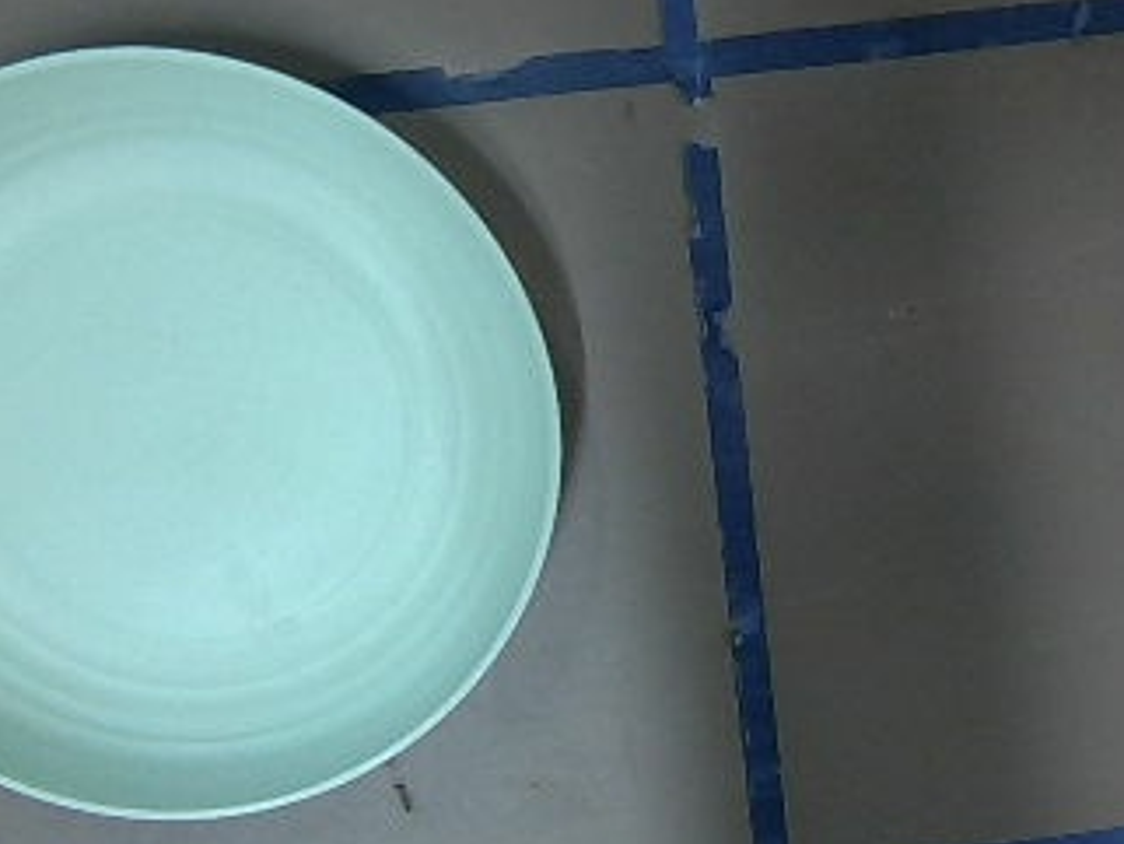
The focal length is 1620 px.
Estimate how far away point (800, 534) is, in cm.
46.2
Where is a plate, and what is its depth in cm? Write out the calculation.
Location: (155, 432)
Edges: (155, 47), (155, 817)
Span in pixels = 817 - 47 = 770 px
True span: about 20.6 cm
Depth = focal length * true span / span in pixels = 1620 * 20.6 / 770 = 43.3 cm
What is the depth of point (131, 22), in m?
0.419
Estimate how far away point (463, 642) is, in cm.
44.6
